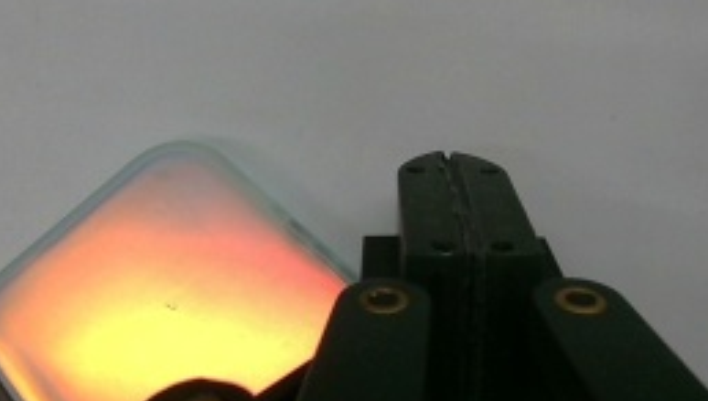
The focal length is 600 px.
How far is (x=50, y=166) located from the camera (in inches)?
5.10

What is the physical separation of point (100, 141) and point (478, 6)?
90 millimetres

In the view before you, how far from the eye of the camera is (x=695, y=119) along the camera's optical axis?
11.8 cm

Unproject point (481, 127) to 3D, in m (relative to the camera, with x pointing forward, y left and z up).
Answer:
(0.122, -0.027, 0.015)

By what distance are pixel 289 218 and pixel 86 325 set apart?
0.042 m

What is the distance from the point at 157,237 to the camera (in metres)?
0.120

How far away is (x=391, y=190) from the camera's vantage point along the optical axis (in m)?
0.118

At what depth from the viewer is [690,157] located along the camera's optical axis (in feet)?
0.376

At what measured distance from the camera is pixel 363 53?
5.26 inches

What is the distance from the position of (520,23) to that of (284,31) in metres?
0.055

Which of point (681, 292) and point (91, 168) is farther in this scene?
point (91, 168)

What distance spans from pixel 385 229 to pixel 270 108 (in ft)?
0.131

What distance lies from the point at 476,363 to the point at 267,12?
100 millimetres

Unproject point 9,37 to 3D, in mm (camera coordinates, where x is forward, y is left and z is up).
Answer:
(146, 82, 39)

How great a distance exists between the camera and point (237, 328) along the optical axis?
111 millimetres

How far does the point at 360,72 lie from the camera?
13.1 cm

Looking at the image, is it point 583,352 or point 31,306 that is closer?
point 583,352

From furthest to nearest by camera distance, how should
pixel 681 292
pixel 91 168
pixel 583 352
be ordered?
pixel 91 168, pixel 681 292, pixel 583 352

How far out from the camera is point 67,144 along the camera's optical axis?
0.131 metres

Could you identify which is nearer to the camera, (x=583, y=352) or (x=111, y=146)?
(x=583, y=352)

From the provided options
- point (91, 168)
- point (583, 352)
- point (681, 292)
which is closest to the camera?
point (583, 352)

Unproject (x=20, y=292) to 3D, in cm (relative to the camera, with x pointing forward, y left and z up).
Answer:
(11.9, 6.3, -1.7)

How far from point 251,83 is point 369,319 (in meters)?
0.082
